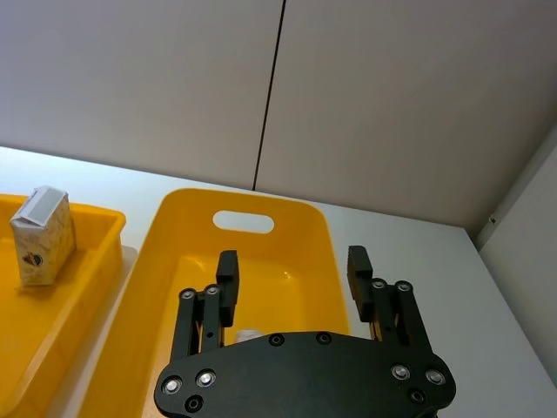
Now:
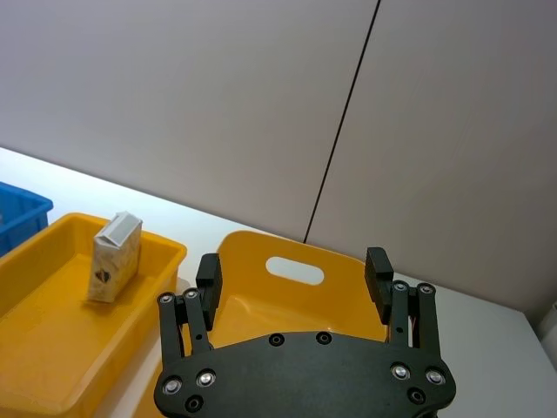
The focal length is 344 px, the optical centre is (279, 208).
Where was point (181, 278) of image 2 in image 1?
[125, 245]
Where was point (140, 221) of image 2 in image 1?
[65, 194]
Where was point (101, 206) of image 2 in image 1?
[20, 180]
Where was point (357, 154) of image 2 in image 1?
[295, 91]
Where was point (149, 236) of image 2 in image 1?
[80, 208]
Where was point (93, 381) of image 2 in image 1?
[39, 374]
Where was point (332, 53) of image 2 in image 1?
out of view
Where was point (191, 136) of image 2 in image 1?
[110, 88]
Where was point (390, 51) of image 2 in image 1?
out of view
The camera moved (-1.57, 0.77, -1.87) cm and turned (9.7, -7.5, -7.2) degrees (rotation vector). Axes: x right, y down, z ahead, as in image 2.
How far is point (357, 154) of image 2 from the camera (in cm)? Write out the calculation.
Match in image 1: (295, 91)
Lens distortion: small
Without the rotation = (295, 91) rotated by (-9.7, 7.5, 7.2) degrees = (350, 157)
Parallax in x = 350 - 357 = -7 px, too small to triangulate
Estimated depth ≈ 55.3 cm
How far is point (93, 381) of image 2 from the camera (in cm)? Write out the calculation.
Match in image 1: (39, 374)
Lens distortion: small
Without the rotation = (39, 374) rotated by (-9.7, 7.5, 7.2) degrees = (61, 404)
Parallax in x = 61 - 93 = -32 px
Pixels from centre = 61 - 279 = -218 px
Depth = (focal length · move right - pixels from centre · move ahead) / parallax = (344 · (-1.57) - (-218) · (-1.87)) / (-32) = (-540.08 - 407.66) / (-32) = -947.74 / (-32) = 29.6 cm
